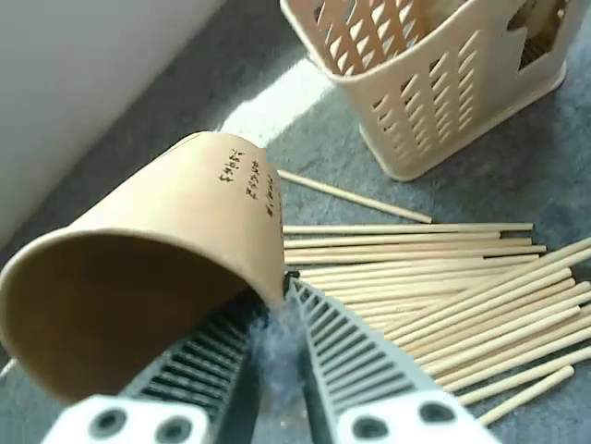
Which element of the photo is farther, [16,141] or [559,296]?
[16,141]

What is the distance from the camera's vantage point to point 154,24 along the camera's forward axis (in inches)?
16.61

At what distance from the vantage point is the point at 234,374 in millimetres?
92

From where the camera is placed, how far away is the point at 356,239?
327 millimetres

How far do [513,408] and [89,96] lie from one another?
470mm

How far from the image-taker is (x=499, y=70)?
0.237 m

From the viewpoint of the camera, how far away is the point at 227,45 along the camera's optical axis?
0.424 meters

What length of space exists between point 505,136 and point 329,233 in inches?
5.83

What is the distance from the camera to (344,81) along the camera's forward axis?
18.6cm

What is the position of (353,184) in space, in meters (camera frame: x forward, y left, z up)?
(0.342, -0.048, 0.030)

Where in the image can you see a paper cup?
(174, 240)

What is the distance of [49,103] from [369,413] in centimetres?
46.1

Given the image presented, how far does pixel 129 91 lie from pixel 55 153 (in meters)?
0.109

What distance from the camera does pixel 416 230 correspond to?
0.312 metres

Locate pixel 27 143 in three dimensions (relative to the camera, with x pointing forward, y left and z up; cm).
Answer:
(44.2, 28.3, 8.1)

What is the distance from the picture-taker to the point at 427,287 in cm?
29.9

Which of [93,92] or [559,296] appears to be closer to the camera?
[559,296]

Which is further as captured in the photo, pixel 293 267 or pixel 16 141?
pixel 16 141
